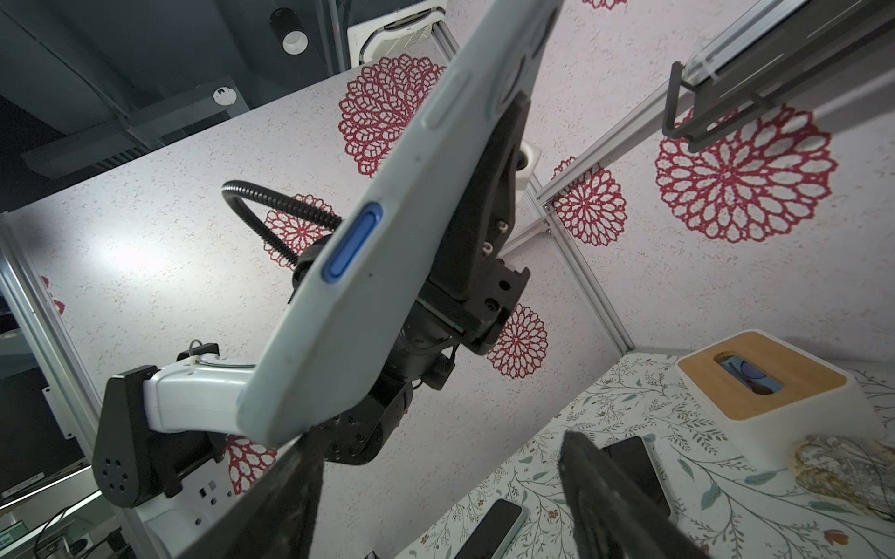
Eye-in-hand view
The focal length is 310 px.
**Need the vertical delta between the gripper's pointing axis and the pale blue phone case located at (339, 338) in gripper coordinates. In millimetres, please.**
up by 39

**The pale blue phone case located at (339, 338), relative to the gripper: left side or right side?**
left

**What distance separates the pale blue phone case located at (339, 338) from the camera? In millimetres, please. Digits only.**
78

